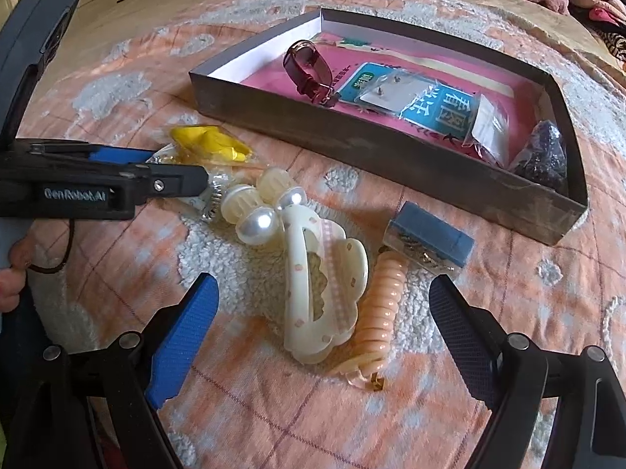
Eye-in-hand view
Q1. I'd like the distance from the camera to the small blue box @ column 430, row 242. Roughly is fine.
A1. Its depth is about 14 cm.

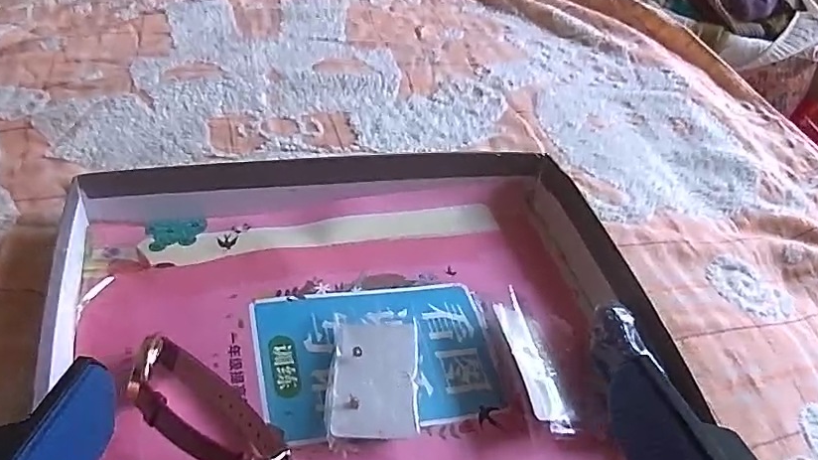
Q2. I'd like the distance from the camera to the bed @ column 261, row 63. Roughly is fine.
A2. Its depth is about 51 cm.

